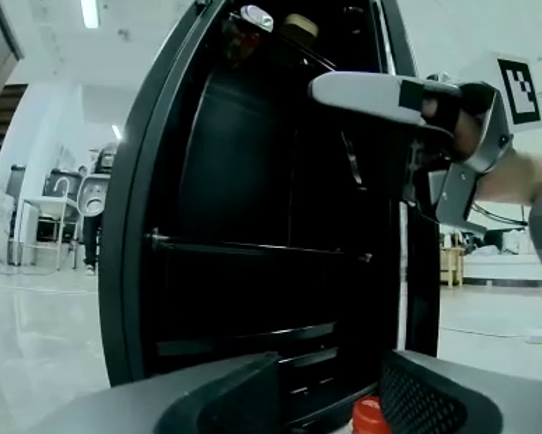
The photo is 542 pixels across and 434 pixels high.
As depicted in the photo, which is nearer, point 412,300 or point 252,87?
point 412,300

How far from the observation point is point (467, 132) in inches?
4.16

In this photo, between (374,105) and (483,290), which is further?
(483,290)

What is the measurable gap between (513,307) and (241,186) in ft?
4.687

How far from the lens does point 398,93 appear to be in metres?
0.112

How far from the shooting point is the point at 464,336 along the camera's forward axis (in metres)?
0.430

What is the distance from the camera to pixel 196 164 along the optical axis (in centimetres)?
49.5

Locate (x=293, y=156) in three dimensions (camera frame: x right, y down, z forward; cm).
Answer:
(5.8, -17.3, 59.6)

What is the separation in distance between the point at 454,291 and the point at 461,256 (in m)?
0.863

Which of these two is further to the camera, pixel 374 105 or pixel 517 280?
pixel 517 280

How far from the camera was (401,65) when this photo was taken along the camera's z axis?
13.32 inches

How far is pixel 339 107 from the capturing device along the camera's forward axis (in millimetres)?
128

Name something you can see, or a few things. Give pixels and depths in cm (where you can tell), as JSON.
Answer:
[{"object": "floor", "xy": [11, 346]}, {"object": "open fridge", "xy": [265, 207], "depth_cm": 54.8}]

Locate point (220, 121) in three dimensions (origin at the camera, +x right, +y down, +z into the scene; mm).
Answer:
(-131, -237, 529)

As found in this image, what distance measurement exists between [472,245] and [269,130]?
2.856 m

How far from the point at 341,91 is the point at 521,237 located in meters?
2.864

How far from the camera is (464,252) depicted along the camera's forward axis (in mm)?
1923

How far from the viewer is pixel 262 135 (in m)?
0.572
